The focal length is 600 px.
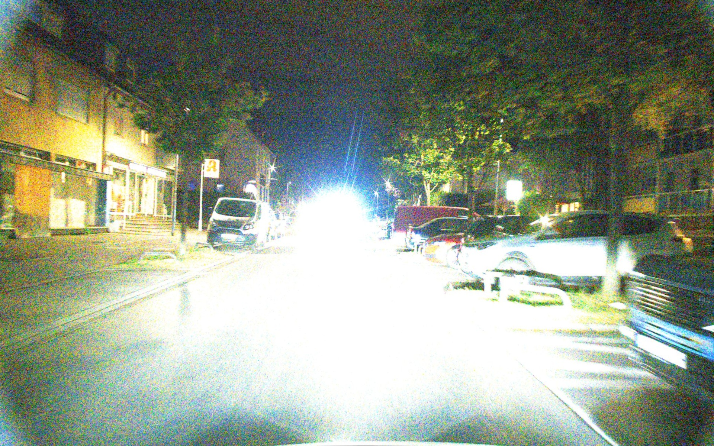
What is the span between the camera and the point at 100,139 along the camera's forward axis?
29.0 meters

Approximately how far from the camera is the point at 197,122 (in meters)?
17.8

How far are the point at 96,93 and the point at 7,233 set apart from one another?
33.7 feet

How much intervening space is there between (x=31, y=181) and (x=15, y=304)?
1472cm

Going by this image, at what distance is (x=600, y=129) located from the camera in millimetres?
30726

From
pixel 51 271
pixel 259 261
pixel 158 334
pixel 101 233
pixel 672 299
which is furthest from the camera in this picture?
pixel 101 233

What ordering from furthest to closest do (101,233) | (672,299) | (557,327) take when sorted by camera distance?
(101,233), (557,327), (672,299)

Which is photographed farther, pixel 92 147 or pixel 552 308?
pixel 92 147

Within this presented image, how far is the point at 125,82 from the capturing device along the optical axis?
33.0 m

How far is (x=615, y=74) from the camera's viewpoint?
7.41m

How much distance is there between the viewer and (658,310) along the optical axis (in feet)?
16.1

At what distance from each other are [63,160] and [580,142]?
24.4 metres

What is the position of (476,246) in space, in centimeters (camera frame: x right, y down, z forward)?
(228, 52, 1207)

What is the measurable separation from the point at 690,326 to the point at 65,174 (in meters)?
26.6

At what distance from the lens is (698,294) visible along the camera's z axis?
170 inches

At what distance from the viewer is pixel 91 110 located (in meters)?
27.8

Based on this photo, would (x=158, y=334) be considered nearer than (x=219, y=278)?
Yes

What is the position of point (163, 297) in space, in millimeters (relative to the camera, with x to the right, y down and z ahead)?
(-3486, 1293, 10467)

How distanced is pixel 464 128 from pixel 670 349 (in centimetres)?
1676

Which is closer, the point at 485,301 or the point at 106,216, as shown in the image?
the point at 485,301

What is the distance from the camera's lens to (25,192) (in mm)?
21303

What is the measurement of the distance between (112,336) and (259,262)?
10796 millimetres

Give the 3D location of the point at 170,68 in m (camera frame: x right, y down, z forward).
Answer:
(-5.27, -3.95, 16.47)
